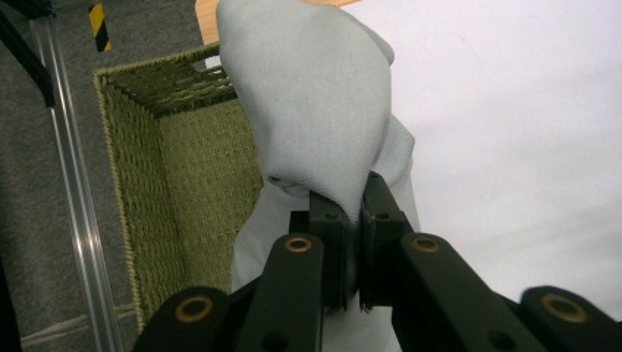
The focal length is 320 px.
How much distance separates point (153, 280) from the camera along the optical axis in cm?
32.3

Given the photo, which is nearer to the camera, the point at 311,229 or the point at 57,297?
the point at 311,229

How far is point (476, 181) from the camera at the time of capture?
16.18 inches

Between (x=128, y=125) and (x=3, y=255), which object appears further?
(x=3, y=255)

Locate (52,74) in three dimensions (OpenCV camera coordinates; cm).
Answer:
(-94.5, -37.3, 115.2)

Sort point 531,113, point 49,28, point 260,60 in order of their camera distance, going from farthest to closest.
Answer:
1. point 49,28
2. point 531,113
3. point 260,60

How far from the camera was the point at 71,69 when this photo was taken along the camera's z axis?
3.774 ft

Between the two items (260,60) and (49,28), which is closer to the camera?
(260,60)

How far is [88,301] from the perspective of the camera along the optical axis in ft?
3.46

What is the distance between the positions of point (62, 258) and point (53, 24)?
859 mm

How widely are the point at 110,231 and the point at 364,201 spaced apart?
1.25m

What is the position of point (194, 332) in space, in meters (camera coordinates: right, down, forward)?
(-0.019, 0.026, 0.052)

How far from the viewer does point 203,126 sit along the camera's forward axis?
1.394 ft

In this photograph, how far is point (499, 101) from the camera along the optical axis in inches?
16.62

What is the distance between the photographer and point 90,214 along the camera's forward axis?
1.10m

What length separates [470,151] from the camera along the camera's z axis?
0.42 metres

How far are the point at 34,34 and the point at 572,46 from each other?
159.6 centimetres

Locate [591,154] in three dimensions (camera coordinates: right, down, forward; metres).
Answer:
(0.364, -0.028, 0.410)

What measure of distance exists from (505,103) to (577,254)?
0.21 m

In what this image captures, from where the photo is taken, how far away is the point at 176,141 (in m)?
0.42

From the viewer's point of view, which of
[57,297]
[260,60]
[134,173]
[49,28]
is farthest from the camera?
[49,28]

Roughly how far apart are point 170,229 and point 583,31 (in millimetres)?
602

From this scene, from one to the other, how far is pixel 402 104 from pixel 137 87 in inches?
12.89
